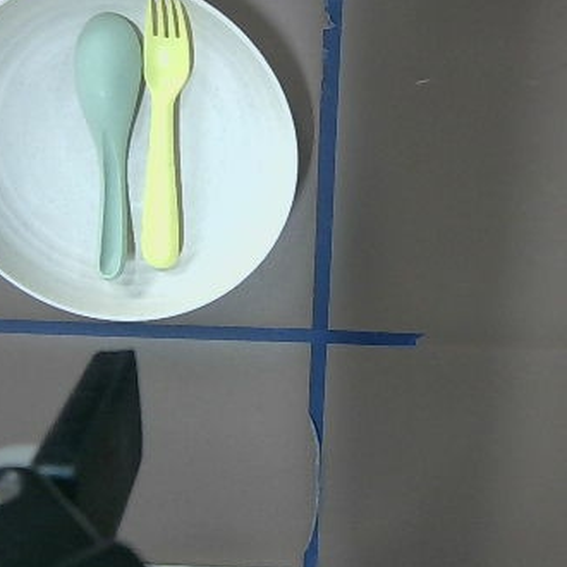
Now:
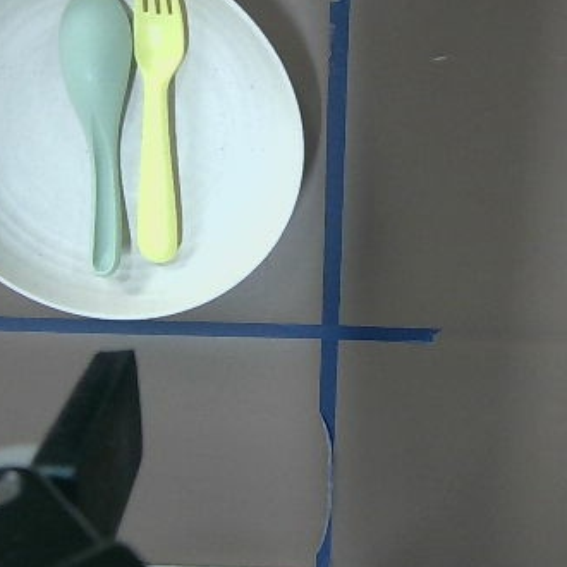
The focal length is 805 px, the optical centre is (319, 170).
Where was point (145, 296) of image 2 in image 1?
[146, 299]
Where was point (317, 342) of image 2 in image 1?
[307, 346]
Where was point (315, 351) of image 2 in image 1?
[305, 354]
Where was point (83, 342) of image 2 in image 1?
[86, 343]
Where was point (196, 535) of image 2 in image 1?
[189, 534]
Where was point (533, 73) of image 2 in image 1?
[508, 95]
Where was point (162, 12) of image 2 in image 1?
[170, 36]
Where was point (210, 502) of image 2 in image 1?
[203, 501]
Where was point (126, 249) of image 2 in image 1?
[130, 256]
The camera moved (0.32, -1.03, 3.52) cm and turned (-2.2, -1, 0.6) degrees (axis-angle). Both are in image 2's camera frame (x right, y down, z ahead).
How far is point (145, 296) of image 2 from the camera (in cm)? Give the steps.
In image 1: (146, 299)
Lens distortion: small
Without the rotation = (146, 299) rotated by (2.2, 1, -0.6) degrees = (163, 269)
Parallax in y = 269 - 296 = -27 px
Pixels from centre = 269 - 170 = 99 px
Depth = (focal length * move down - pixels from centre * move ahead) / parallax = (805 * (-1.03) - 99 * 3.52) / (-27) = (-829.15 - 348.48) / (-27) = -1177.63 / (-27) = 43.6 cm
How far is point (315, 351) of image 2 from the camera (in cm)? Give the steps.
In image 1: (305, 354)
Lens distortion: small
Without the rotation = (305, 354) rotated by (2.2, 1, -0.6) degrees = (321, 322)
Parallax in y = 322 - 351 = -29 px
Pixels from centre = 322 - 170 = 152 px
Depth = (focal length * move down - pixels from centre * move ahead) / parallax = (805 * (-1.03) - 152 * 3.52) / (-29) = (-829.15 - 535.04) / (-29) = -1364.19 / (-29) = 47.0 cm
